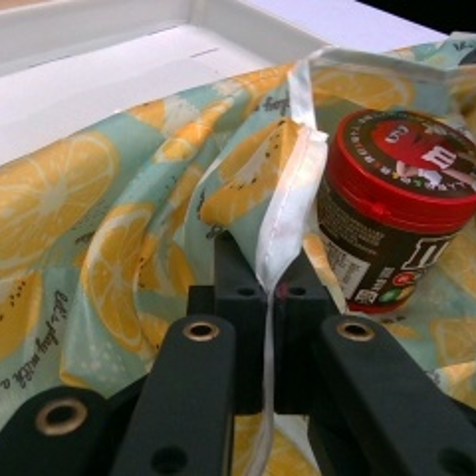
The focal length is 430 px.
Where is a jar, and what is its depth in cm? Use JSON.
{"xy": [397, 213], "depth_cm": 16.2}
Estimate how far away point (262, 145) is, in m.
0.109
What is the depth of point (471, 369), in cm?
18.1
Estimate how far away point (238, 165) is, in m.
0.113
